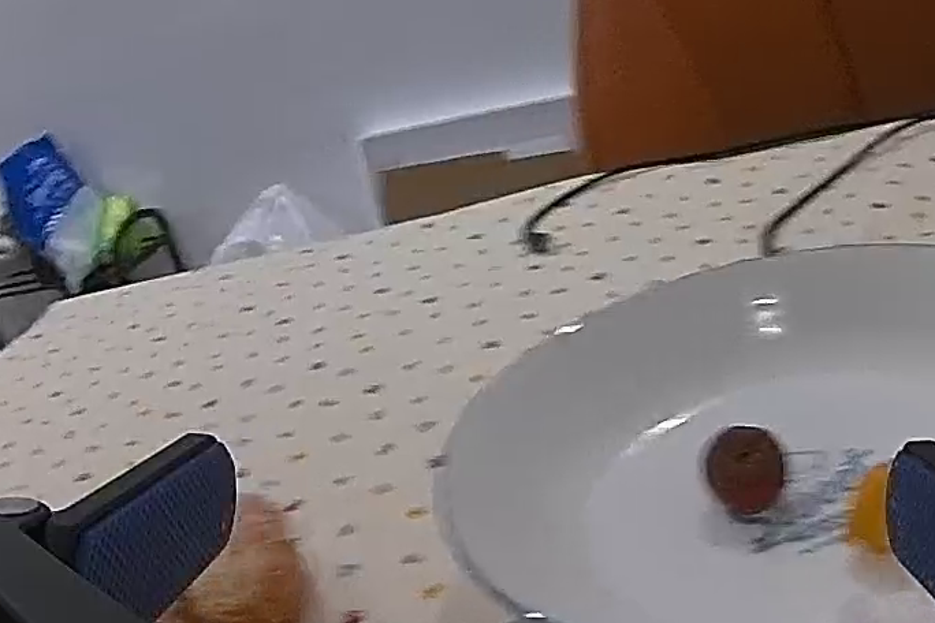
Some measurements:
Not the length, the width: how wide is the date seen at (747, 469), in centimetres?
approx. 2.5 centimetres

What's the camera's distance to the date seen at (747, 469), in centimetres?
approx. 28.9 centimetres

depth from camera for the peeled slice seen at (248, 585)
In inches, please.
approx. 11.3 inches

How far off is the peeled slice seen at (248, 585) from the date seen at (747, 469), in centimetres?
approx. 15.5 centimetres

